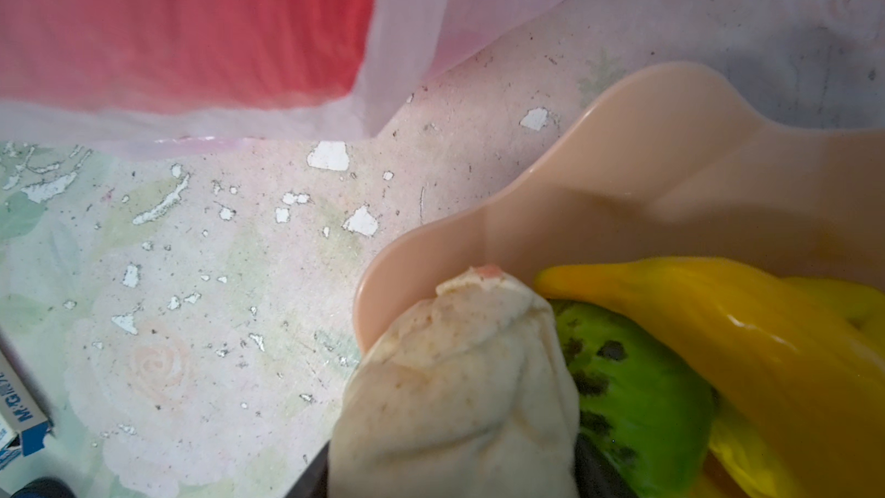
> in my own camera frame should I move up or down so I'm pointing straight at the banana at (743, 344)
up
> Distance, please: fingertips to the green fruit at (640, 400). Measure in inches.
2.1 inches
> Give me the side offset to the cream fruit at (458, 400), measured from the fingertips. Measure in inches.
right 0.1 inches
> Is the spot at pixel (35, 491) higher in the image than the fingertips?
no
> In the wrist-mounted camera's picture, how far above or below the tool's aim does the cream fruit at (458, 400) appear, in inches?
up 1.1 inches
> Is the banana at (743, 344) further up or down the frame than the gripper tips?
up
